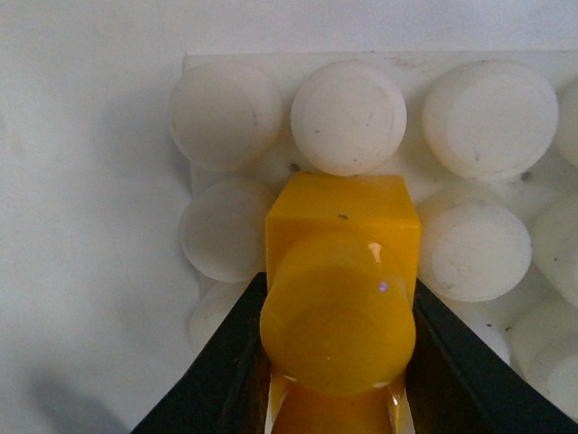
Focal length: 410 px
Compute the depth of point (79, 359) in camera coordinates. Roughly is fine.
Approximately 0.18 metres.
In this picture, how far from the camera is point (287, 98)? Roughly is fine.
Approximately 0.11 metres.
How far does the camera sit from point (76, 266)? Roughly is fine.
Approximately 0.16 metres.
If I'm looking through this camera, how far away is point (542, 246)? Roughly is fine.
Approximately 0.10 metres.
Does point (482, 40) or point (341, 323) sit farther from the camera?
Point (482, 40).
